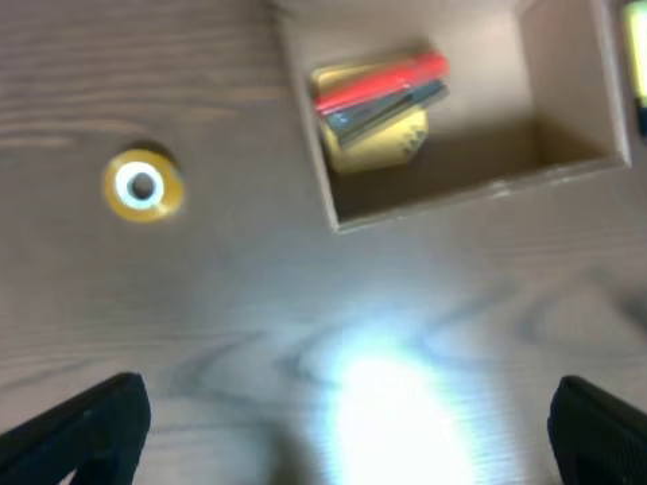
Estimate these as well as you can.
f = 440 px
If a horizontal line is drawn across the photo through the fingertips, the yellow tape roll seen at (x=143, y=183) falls above it.
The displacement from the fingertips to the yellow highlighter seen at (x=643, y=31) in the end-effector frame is 24 cm to the right, 7 cm up and 32 cm forward.
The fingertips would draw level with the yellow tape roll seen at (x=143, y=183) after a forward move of 27 cm.
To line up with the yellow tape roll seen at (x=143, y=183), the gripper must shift left.
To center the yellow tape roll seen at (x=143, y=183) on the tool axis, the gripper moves 16 cm to the left and 4 cm down.
